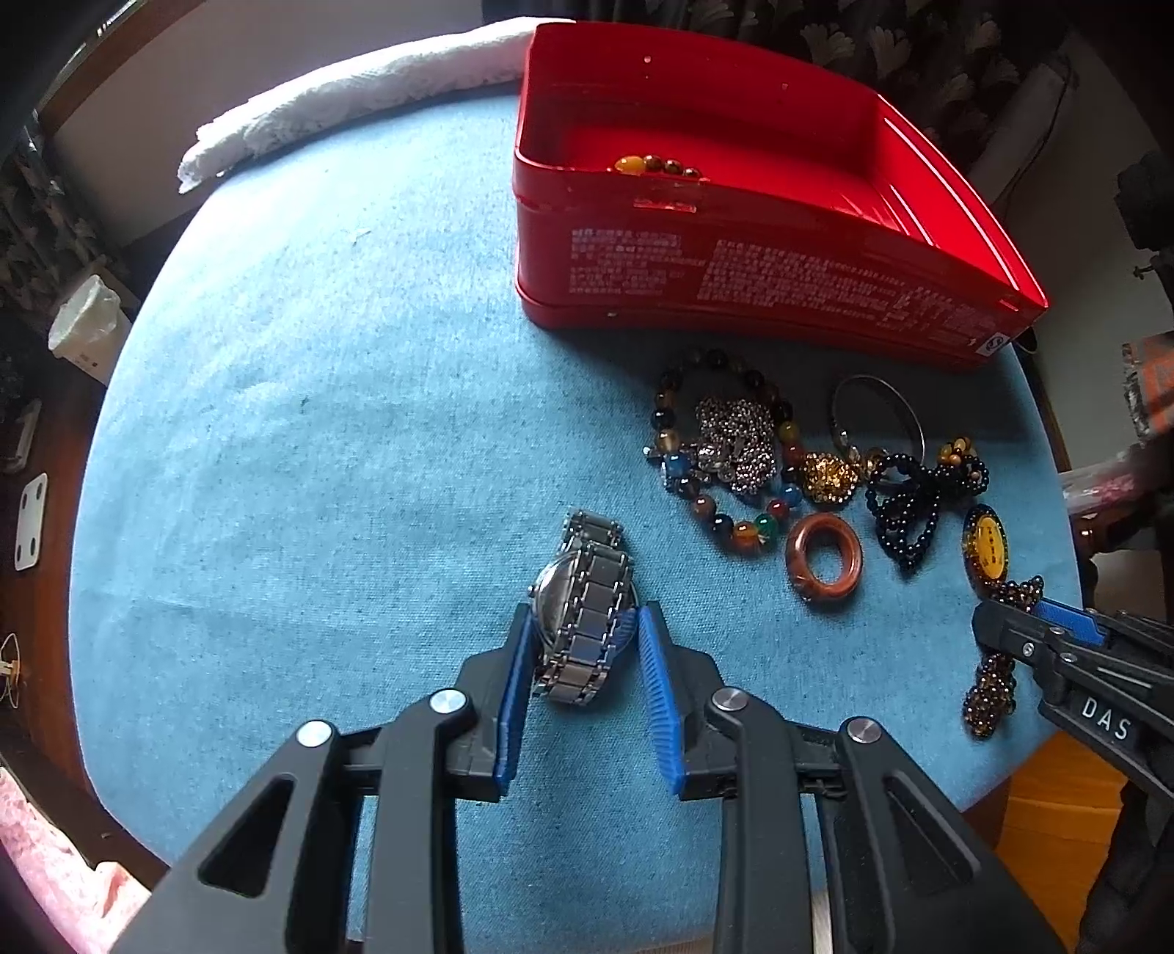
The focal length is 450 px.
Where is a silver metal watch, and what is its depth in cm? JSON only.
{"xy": [580, 594], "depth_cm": 11.5}
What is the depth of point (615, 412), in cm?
14.8
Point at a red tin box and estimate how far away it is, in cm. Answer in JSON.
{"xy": [825, 223], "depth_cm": 10.3}
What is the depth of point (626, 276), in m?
0.131
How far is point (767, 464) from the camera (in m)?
0.138
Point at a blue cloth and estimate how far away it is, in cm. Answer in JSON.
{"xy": [340, 459], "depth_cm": 13.8}
